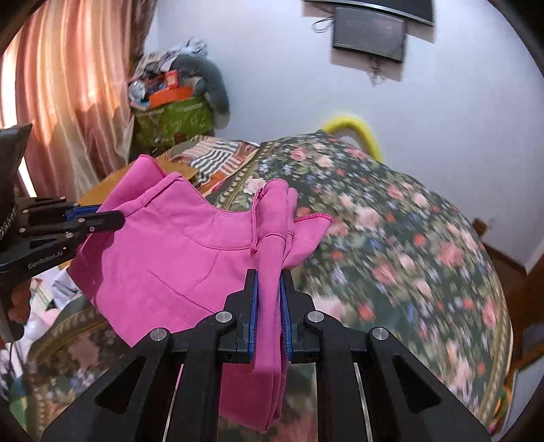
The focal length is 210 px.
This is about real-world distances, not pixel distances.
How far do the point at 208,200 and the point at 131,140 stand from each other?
127.9 cm

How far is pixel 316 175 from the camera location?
45.7cm

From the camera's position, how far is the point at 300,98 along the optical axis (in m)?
1.116

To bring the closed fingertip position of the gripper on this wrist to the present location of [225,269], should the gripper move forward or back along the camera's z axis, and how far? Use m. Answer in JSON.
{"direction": "forward", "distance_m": 0.021}

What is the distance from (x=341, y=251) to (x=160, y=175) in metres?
0.291

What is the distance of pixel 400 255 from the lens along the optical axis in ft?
1.066

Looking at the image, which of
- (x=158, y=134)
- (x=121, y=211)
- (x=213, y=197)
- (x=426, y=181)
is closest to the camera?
(x=121, y=211)

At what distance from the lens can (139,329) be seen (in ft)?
0.371

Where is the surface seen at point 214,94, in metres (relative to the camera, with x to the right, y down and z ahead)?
(-0.353, -0.892, 1.204)

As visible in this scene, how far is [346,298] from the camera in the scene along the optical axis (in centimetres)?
22.6

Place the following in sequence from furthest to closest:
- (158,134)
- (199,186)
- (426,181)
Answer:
1. (158,134)
2. (426,181)
3. (199,186)

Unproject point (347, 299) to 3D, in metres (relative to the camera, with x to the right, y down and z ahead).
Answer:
(0.097, 0.087, 0.225)

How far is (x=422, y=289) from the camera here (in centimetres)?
24.3

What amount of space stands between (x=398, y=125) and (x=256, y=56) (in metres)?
0.975

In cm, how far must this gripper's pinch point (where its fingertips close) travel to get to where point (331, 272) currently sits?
16.7

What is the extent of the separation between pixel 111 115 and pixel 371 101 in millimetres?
1695

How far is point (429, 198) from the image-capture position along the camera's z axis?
1.325 feet

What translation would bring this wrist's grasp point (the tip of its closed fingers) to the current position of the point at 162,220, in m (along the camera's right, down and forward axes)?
(-0.100, -0.042, 0.054)

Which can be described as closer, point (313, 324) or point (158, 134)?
point (313, 324)

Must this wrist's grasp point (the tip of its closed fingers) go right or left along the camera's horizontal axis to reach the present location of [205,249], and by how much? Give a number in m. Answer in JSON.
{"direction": "left", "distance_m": 0.050}

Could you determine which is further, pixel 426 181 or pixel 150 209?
pixel 426 181

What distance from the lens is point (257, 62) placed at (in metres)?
1.059

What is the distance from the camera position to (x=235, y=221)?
179 mm

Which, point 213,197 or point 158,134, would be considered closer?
point 213,197

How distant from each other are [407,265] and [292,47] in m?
1.287

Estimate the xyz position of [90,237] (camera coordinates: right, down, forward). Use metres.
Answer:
(-0.168, 0.012, 0.150)

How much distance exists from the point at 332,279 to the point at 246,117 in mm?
1404
